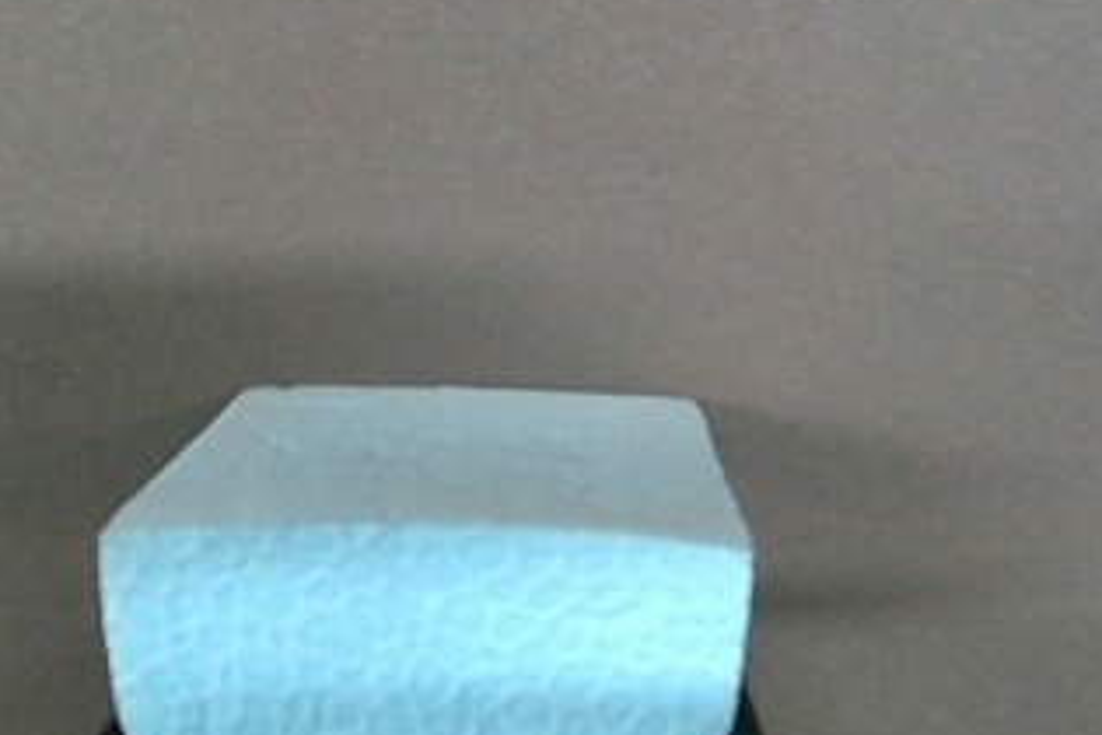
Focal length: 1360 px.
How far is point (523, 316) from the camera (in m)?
0.178
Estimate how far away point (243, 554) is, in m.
0.125
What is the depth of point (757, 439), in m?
0.181
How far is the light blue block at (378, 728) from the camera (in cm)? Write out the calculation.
Physical span ≈ 5.7 cm
Edge pixels: (124, 728), (729, 728)
Span in pixels = 729 - 124 = 605 px
Depth = focal length · physical span / span in pixels = 1360 · 5.7 / 605 = 12.8 cm
